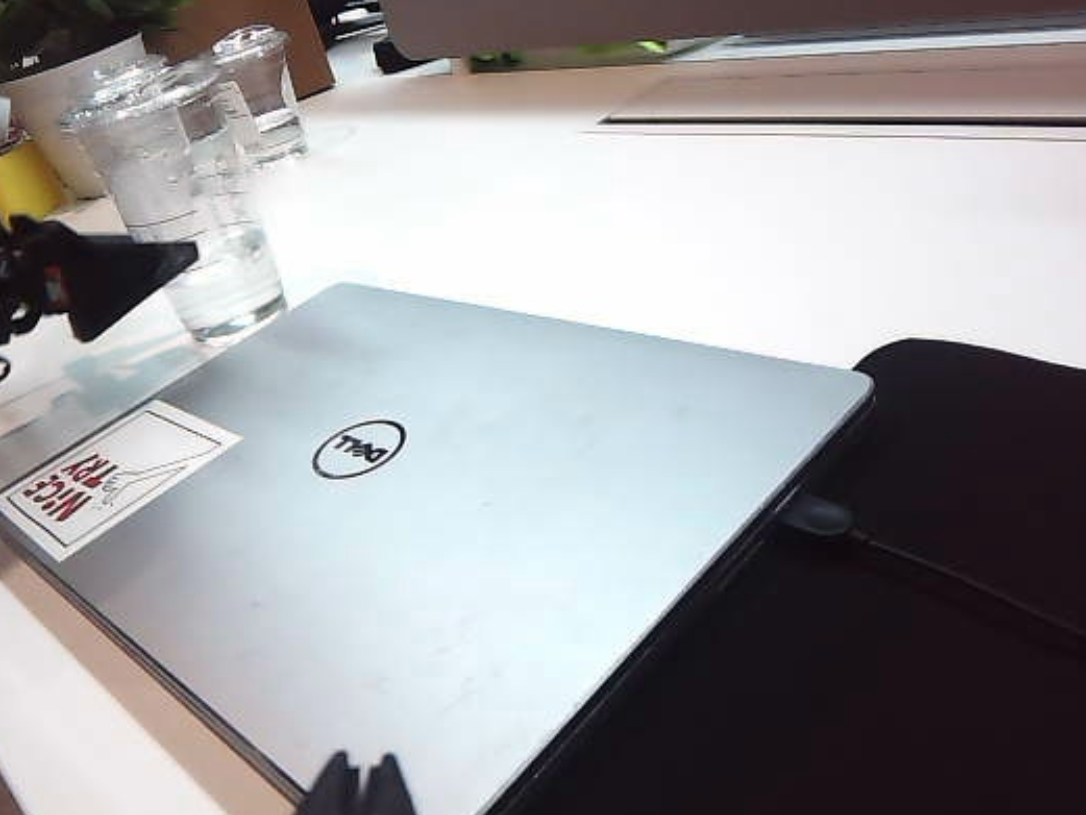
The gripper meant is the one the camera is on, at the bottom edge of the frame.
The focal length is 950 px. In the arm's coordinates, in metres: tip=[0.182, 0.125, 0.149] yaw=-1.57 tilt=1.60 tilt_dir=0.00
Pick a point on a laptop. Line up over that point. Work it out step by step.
Laptop: at (445, 511)
Where the gripper would land: below the image
Gap right in the image: about -0.029 m
Gap up in the image: about 0.217 m
Image right, in the arm's axes = (cos(yaw), sin(yaw)) = (cos(-1.57), sin(-1.57)) = (0.001, -1.000)
Image up, in the arm's axes = (-sin(yaw), cos(yaw)) = (1.000, 0.001)
Move = gap right * image right + gap up * image up = -0.029 * (0.001, -1.000) + 0.217 * (1.000, 0.001) = (0.217, 0.029) m
New position = tip + move = (0.182, 0.125) + (0.217, 0.029) = (0.399, 0.154) m
Distance to move = sqrt(0.217^2 + 0.029^2) = 0.219 m
Lined up to begin with (within 0.02 m)? 0.219 >= 0.02, so no
